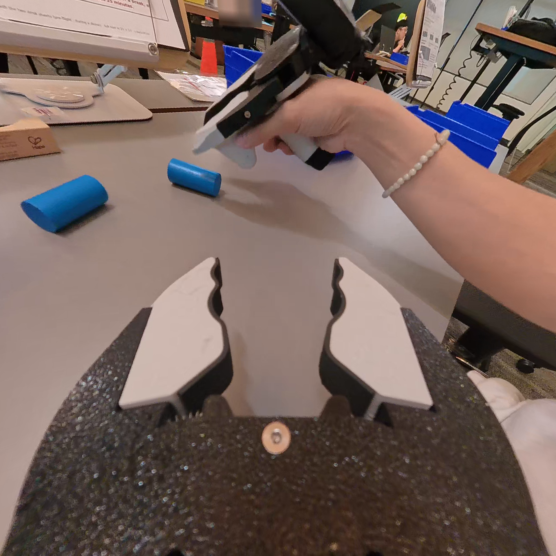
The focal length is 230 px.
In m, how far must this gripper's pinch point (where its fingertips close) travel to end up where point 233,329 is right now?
0.087

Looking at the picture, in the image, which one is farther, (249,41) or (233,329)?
(249,41)

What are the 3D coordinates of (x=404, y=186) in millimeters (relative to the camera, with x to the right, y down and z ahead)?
(129, -94, 238)

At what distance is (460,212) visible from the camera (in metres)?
0.216

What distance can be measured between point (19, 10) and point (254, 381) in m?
0.436

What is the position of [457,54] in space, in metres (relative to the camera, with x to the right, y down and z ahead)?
(3.756, -4.663, 4.869)

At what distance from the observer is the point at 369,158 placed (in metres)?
0.248

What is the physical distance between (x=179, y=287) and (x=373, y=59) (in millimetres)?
4293

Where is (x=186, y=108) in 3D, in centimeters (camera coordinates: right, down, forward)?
(-19.2, -35.6, 48.9)

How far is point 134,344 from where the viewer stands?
0.075 meters

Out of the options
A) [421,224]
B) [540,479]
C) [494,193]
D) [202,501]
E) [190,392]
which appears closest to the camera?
[202,501]

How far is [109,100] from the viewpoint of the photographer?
16.29 inches

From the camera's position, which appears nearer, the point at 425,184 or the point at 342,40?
the point at 342,40

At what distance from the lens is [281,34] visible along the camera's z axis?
2.624m

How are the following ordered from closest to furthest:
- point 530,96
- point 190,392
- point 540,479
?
point 190,392, point 540,479, point 530,96

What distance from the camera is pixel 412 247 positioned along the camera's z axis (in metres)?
0.351

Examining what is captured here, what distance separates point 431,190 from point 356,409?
23.4 centimetres

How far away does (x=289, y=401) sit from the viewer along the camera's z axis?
0.174m

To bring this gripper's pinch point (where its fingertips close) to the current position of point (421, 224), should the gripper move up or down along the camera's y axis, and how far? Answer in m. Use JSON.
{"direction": "up", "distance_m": 0.046}

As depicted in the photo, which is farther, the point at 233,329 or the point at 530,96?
the point at 530,96

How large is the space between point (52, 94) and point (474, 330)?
74.0cm

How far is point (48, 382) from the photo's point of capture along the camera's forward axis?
0.482 feet

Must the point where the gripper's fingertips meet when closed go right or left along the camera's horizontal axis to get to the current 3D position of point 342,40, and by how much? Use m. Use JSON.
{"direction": "right", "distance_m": 0.052}

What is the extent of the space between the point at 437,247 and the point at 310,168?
0.284 metres

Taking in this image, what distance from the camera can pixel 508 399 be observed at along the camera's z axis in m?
0.254

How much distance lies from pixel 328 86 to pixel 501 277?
0.239 m

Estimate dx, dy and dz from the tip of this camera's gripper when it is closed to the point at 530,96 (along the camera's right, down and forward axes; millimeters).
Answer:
(5276, -3783, 4727)
